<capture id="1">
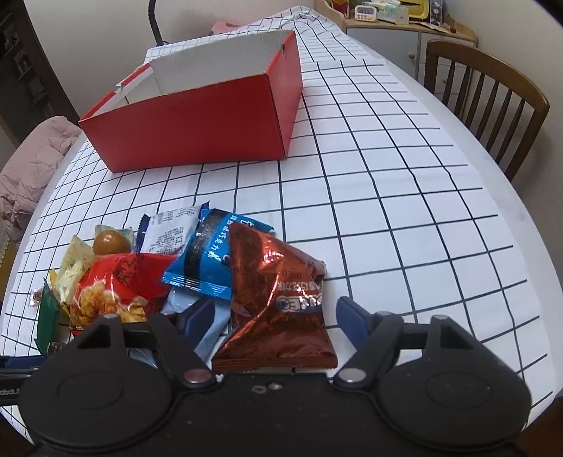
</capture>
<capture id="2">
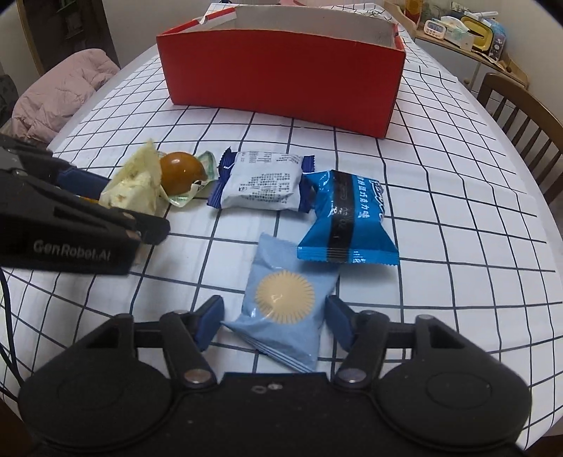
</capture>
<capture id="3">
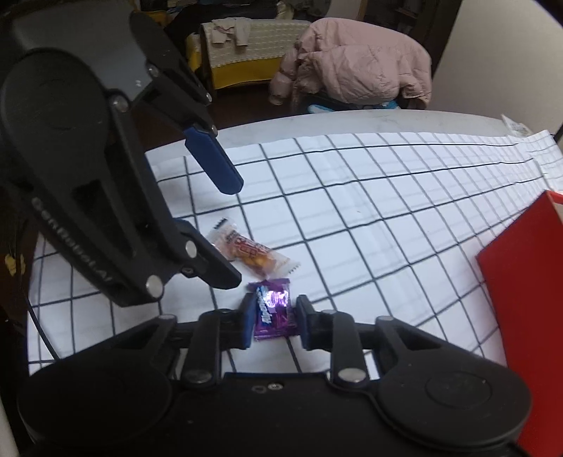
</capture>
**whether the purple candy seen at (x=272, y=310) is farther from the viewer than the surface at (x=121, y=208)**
Yep.

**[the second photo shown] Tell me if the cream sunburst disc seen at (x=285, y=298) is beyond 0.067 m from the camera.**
Yep.

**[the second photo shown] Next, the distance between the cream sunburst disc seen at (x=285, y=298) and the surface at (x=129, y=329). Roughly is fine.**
0.08 m.

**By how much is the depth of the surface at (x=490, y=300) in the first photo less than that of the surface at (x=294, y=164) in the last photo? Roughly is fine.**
0.08 m.

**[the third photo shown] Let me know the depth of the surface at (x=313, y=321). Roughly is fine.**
0.10 m.

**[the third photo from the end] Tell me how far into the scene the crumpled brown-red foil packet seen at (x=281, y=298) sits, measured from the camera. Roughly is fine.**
0.13 m.

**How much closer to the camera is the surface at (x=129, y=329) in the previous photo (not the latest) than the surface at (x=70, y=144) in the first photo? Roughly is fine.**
0.76 m.

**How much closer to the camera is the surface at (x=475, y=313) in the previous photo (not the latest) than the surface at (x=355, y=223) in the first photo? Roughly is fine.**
0.07 m.

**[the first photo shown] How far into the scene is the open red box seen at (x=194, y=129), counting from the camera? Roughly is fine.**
0.26 m.

